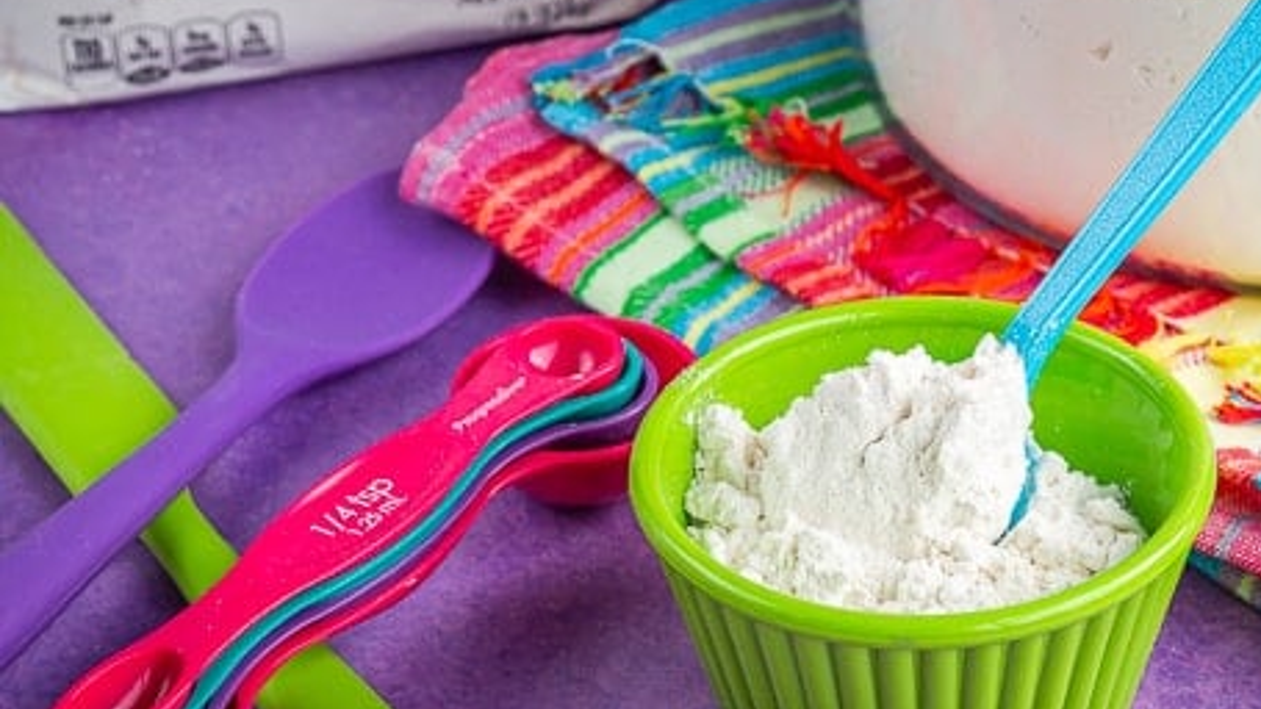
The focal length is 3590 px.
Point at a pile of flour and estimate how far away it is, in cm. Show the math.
Position in the image: (899, 491)
Endpoints: (694, 480), (1143, 530)
Size in the image = sqrt((1143 - 694)^2 + (530 - 480)^2) = 452 px
True size ≈ 7.1 cm
Depth = focal length * true size / size in the image = 3590 * 7.1 / 452 = 56.4 cm
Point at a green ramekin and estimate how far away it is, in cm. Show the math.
Position in the image: (954, 663)
Endpoints: (694, 635), (1209, 502)
Size in the image = sqrt((1209 - 694)^2 + (635 - 502)^2) = 532 px
True size ≈ 8.2 cm
Depth = focal length * true size / size in the image = 3590 * 8.2 / 532 = 55.3 cm
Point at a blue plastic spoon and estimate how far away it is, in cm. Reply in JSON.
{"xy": [1240, 70], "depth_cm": 58.3}
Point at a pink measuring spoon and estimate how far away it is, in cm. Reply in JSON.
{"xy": [328, 535], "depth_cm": 56.9}
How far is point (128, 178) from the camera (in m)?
0.741
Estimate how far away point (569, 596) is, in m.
0.616
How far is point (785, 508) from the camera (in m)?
0.561
